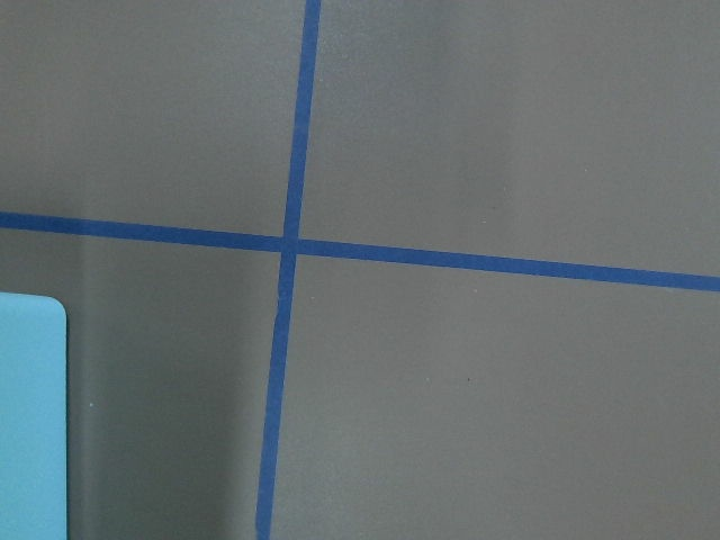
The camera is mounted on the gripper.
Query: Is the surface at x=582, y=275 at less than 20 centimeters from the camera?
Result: No
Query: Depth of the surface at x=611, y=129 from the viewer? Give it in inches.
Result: Its depth is about 14.3 inches.
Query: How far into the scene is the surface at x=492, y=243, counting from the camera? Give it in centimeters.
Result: It's about 35.5 centimeters away.
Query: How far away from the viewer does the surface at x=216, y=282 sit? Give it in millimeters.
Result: It's roughly 339 millimeters from the lens.
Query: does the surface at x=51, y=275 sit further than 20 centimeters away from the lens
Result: Yes
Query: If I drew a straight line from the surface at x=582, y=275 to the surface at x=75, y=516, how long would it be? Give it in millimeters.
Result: I'd say 369 millimeters.
